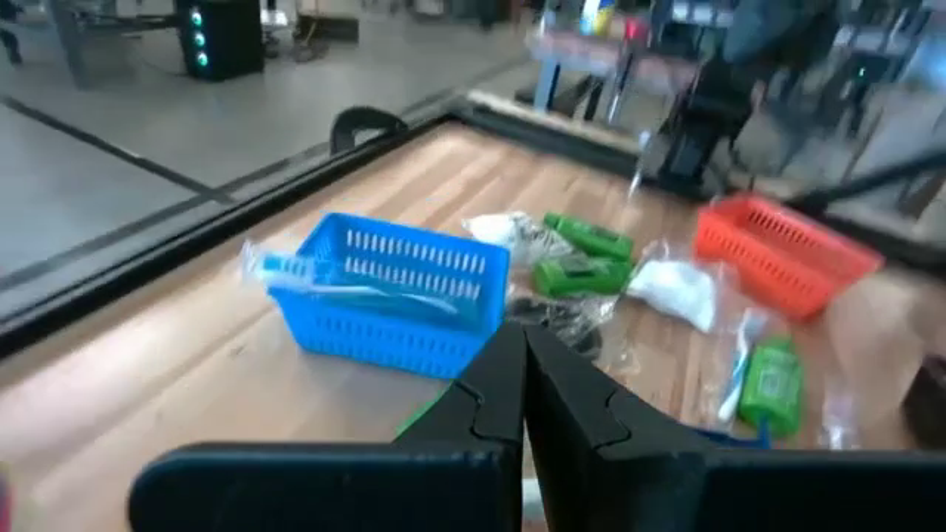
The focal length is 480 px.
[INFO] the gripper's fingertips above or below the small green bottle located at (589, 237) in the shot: below
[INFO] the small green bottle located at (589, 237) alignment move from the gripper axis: 10.5 cm right, then 8.2 cm down
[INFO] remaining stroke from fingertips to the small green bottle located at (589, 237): 38.2 cm
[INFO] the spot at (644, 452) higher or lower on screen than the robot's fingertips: lower
